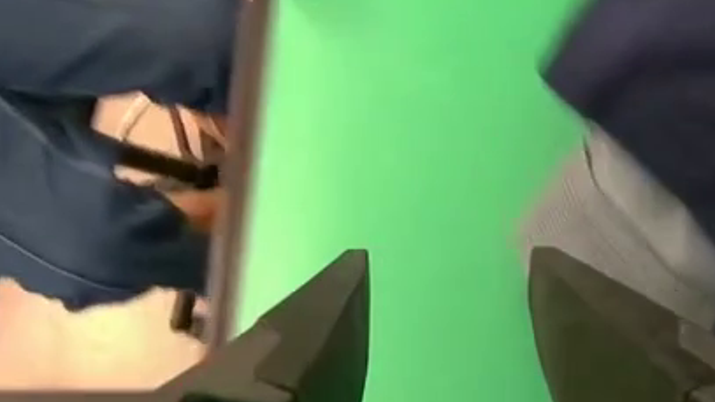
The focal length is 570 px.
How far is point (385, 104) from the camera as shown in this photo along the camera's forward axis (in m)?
0.241

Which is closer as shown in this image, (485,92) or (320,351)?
(320,351)

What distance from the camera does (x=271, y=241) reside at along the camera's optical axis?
25.9 cm

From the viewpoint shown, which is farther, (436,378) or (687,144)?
(436,378)

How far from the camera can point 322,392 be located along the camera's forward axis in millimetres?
67

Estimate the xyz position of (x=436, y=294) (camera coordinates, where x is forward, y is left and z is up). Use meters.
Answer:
(0.216, -0.030, -0.035)

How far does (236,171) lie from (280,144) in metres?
0.027

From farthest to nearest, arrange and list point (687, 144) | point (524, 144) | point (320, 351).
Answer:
point (524, 144) → point (687, 144) → point (320, 351)

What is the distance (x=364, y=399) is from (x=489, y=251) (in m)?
0.076

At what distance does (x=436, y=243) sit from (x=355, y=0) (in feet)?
0.391

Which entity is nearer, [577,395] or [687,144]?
[577,395]

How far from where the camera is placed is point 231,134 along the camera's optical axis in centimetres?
28.3

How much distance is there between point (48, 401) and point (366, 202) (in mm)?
203

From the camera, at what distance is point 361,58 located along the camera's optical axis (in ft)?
0.826

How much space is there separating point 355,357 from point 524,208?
134 mm

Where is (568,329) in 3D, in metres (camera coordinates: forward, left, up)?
(0.086, -0.033, -0.020)

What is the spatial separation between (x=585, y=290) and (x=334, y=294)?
3.7 centimetres

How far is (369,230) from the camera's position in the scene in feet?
0.771

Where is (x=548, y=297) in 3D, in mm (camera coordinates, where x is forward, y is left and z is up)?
(93, -32, -16)

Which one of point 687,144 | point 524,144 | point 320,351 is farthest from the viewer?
point 524,144

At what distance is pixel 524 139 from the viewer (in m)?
0.208

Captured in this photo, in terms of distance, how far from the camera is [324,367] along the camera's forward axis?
0.223ft

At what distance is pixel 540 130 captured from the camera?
20.5cm
